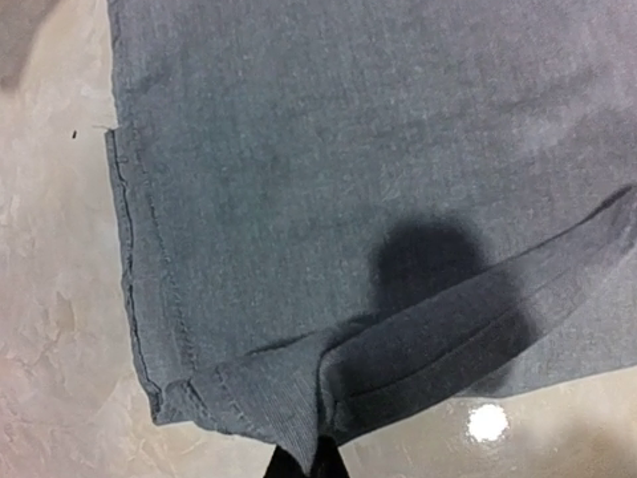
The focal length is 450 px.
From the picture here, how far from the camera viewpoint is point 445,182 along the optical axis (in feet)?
0.466

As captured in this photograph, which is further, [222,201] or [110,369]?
[110,369]

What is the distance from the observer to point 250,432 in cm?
15.8

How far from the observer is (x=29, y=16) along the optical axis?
190mm

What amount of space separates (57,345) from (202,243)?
0.109 meters

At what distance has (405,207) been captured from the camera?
0.146 meters

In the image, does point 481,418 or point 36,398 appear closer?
point 481,418

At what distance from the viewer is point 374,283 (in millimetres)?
149

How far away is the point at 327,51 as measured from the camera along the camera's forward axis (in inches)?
5.82

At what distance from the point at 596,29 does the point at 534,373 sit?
12.0 cm

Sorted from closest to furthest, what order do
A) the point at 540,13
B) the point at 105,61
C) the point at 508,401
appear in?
the point at 540,13
the point at 508,401
the point at 105,61

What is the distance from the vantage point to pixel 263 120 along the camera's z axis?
155 millimetres

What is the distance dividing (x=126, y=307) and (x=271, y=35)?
0.125m

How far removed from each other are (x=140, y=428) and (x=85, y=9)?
0.668 ft

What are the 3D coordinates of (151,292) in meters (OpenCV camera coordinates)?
(-0.067, 0.022, 0.174)

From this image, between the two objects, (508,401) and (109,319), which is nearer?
(508,401)

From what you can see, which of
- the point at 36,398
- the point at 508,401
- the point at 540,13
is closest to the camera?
the point at 540,13

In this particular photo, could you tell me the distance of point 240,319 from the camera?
162 mm

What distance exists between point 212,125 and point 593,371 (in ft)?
0.541

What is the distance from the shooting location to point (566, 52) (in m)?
0.127

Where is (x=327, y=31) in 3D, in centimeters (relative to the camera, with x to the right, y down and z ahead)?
(0.3, -7.3, 14.7)

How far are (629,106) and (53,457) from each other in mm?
324

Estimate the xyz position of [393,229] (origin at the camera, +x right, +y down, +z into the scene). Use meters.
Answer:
(0.025, -0.003, 0.147)
